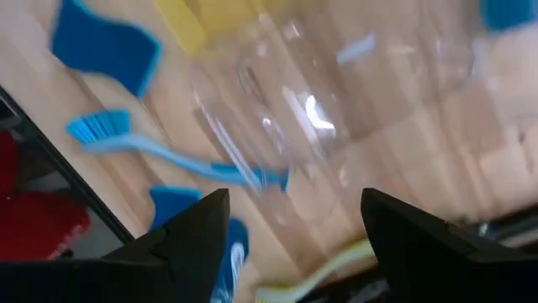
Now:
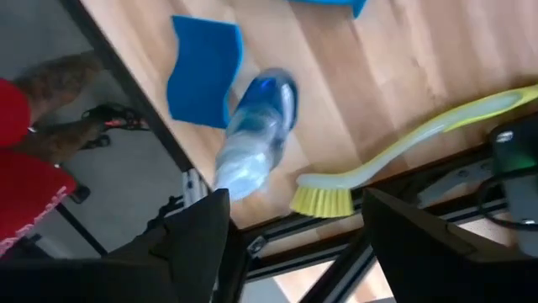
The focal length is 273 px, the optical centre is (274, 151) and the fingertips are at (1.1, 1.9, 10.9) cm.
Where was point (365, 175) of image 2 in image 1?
[305, 290]
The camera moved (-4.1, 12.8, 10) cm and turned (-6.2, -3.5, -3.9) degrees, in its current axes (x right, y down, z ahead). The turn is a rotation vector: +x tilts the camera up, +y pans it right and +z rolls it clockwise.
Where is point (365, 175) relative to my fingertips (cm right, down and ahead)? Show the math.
Match in image 1: (305, 290)
Lens distortion: small
Without the rotation = (305, 290) rotated by (6.2, 3.5, 3.9) degrees = (312, 258)
Shift in y = 258 - 175 = 83 px
Pixels from centre = 258 - 151 = 107 px
Depth = (focal length * move down - pixels from centre * move ahead) / shift = (273 * 12.8 - 107 * 10) / 83 = (3494.4 - 1070) / 83 = 2424.4 / 83 = 29.2 cm
Right of the camera = (x - centre x) * depth / focal length = (365 - 274) * 29.2 / 273 = 9.7 cm
Down from the camera = (y - centre y) * depth / focal length = (175 - 151) * 29.2 / 273 = 2.6 cm
Offset = (right, down, depth) - fingertips = (9.7, 2.6, 29.2) - (1.1, 1.9, 10.9) = (8.6, 0.7, 18.3) cm
Between the fingers? no
